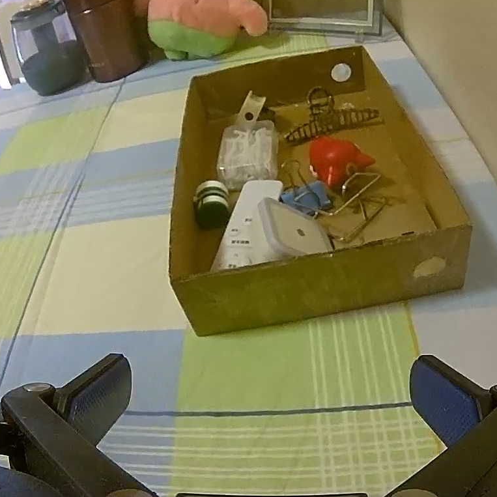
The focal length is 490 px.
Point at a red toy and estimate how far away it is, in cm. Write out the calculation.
Pixel: (335, 159)
Opposite edges: (320, 178), (352, 142)
Apparent size = sqrt((352 - 320)**2 + (178 - 142)**2) = 48 px
Real size ~ 4.6 cm
Distance from the camera = focal length * real size / apparent size = 490 * 4.6 / 48 = 47.0 cm
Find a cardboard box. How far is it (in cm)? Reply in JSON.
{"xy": [411, 253], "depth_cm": 32.4}
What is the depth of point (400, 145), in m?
0.477
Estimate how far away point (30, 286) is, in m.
0.449
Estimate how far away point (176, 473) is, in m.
0.291
